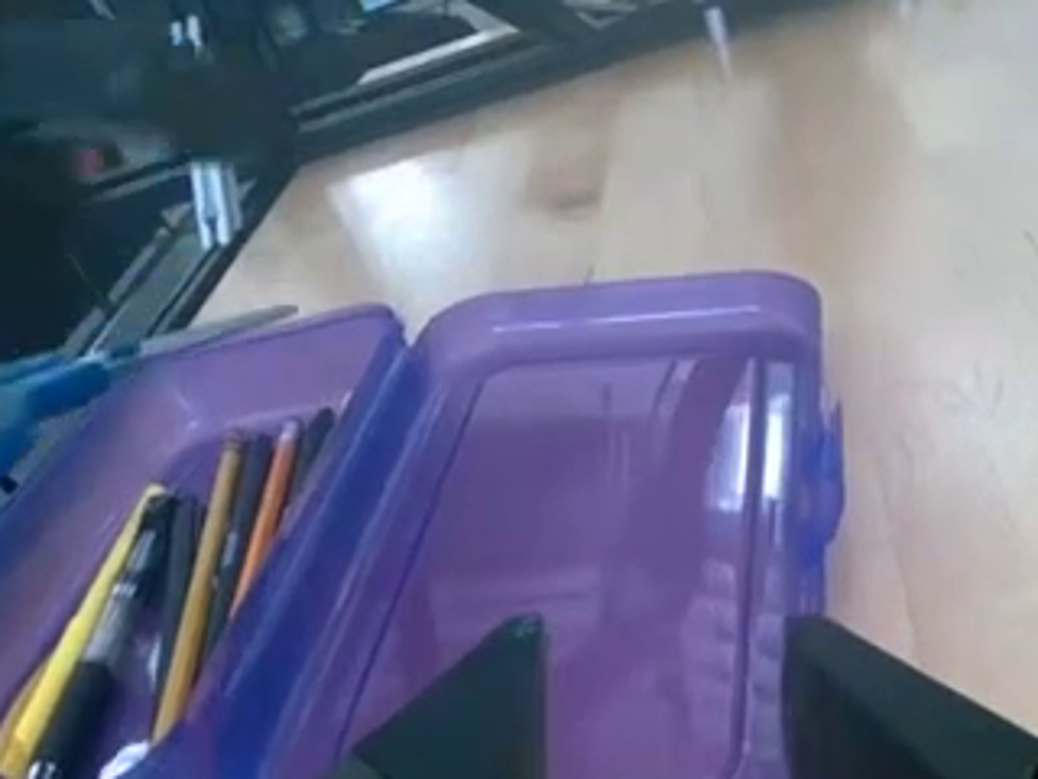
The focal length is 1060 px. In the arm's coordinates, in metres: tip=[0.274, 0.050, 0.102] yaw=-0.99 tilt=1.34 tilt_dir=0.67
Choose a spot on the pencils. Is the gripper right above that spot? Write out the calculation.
Pencils: at (102, 647)
Where the gripper would land: below the image
Offset right in the image ≈ -0.197 m
Offset up in the image ≈ 0.159 m
Image right, in the arm's axes = (cos(yaw), sin(yaw)) = (cos(-0.99), sin(-0.99)) = (0.549, -0.836)
Image up, in the arm's axes = (-sin(yaw), cos(yaw)) = (0.836, 0.549)
Move = offset right × image right + offset up × image up = -0.197 × (0.549, -0.836) + 0.159 × (0.836, 0.549) = (0.025, 0.252) m
Target = tip + move = (0.274, 0.050) + (0.025, 0.252) = (0.299, 0.302) m
Distance to move = √(0.025² + 0.252²) = 0.253 m
Lined up (within 0.02 m)? 0.253 ≥ 0.02, so no
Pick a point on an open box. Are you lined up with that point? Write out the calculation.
Open box: at (617, 533)
Where the gripper would land: below the image
Offset right in the image ≈ -0.035 m
Offset up in the image ≈ 0.162 m
Image right, in the arm's axes = (cos(yaw), sin(yaw)) = (cos(-0.99), sin(-0.99)) = (0.549, -0.836)
Image up, in the arm's axes = (-sin(yaw), cos(yaw)) = (0.836, 0.549)
Move = offset right × image right + offset up × image up = -0.035 × (0.549, -0.836) + 0.162 × (0.836, 0.549) = (0.116, 0.118) m
Target = tip + move = (0.274, 0.050) + (0.116, 0.118) = (0.390, 0.168) m
Distance to move = √(0.116² + 0.118²) = 0.165 m
Lined up (within 0.02 m)? 0.165 ≥ 0.02, so no
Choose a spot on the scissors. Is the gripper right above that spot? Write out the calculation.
Scissors: at (34, 404)
Where the gripper would land: below the image
Offset right in the image ≈ -0.161 m
Offset up in the image ≈ 0.154 m
Image right, in the arm's axes = (cos(yaw), sin(yaw)) = (cos(-0.99), sin(-0.99)) = (0.549, -0.836)
Image up, in the arm's axes = (-sin(yaw), cos(yaw)) = (0.836, 0.549)
Move = offset right × image right + offset up × image up = -0.161 × (0.549, -0.836) + 0.154 × (0.836, 0.549) = (0.040, 0.219) m
Target = tip + move = (0.274, 0.050) + (0.040, 0.219) = (0.314, 0.269) m
Distance to move = √(0.040² + 0.219²) = 0.223 m
Lined up (within 0.02 m)? 0.223 ≥ 0.02, so no
